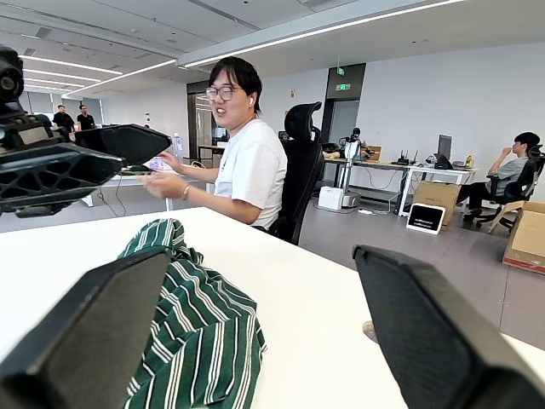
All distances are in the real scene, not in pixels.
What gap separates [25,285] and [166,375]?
1.118 feet

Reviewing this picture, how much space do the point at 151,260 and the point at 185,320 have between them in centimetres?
23.9

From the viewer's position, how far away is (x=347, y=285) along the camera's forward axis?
0.45 metres

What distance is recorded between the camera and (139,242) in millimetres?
407

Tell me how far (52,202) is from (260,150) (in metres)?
0.78

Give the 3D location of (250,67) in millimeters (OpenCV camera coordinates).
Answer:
(-74, -556, 936)

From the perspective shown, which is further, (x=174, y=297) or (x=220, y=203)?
(x=220, y=203)

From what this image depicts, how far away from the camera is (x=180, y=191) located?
85.2 cm

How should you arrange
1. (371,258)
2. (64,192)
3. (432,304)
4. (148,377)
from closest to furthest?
(432,304) < (371,258) < (64,192) < (148,377)

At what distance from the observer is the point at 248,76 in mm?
931

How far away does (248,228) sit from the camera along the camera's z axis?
72.1 cm

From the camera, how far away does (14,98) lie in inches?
7.06

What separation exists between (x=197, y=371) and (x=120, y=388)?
0.20m

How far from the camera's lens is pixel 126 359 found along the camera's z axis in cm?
7.2

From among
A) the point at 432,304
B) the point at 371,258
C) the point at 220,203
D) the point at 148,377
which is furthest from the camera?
the point at 220,203

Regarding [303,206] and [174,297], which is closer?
[174,297]

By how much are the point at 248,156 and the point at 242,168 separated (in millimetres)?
46

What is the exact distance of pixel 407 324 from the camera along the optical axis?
0.224ft

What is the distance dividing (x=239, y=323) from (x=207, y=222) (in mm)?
490

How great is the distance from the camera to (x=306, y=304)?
39.0cm

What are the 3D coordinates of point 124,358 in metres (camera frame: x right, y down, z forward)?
(-0.040, 0.038, 0.071)

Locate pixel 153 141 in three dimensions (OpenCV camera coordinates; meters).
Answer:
(-0.103, -0.071, 0.227)

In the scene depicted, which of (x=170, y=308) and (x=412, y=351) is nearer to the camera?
(x=412, y=351)
